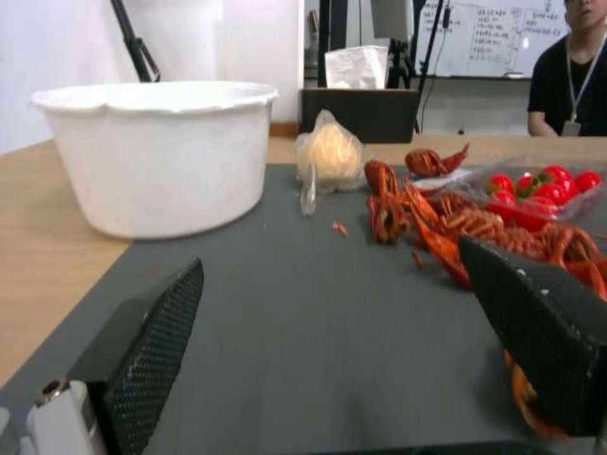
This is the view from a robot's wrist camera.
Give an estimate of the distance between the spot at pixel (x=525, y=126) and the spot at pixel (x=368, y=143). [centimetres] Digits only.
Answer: 278.4
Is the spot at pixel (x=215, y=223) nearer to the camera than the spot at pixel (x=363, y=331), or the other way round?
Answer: spot at pixel (x=363, y=331)
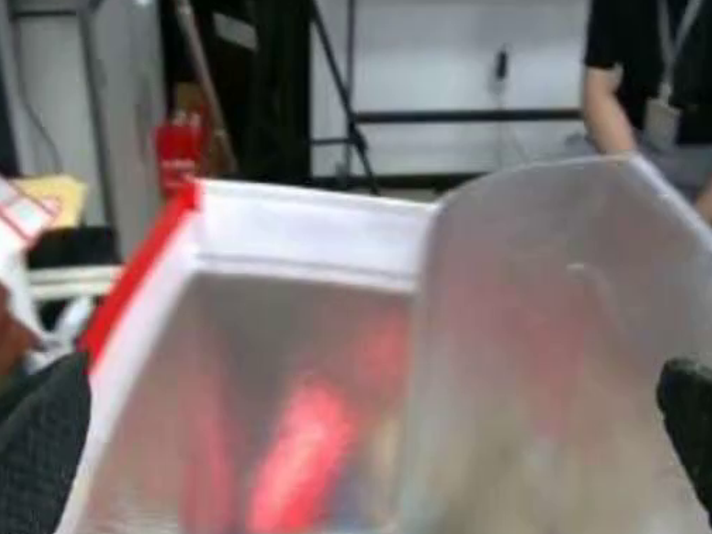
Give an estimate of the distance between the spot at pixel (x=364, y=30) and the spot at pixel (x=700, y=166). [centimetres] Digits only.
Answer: 128.5
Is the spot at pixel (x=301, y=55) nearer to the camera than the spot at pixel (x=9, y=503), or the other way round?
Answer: spot at pixel (x=9, y=503)
